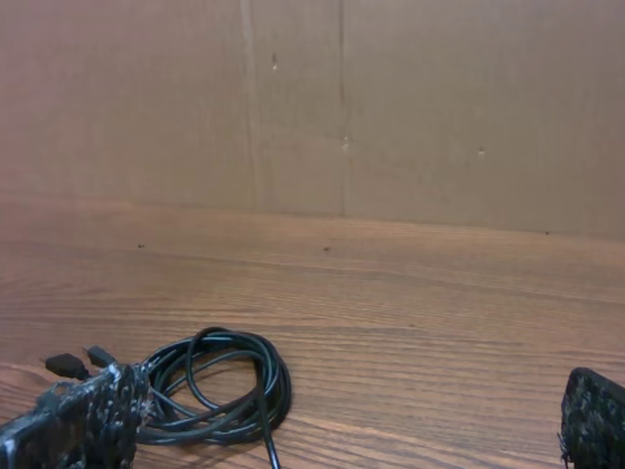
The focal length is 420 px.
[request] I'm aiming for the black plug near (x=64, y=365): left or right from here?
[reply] left
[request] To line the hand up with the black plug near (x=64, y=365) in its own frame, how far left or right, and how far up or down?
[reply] left: 25.5 cm / down: 18.2 cm
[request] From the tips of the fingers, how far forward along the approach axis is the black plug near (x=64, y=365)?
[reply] roughly 20.6 cm
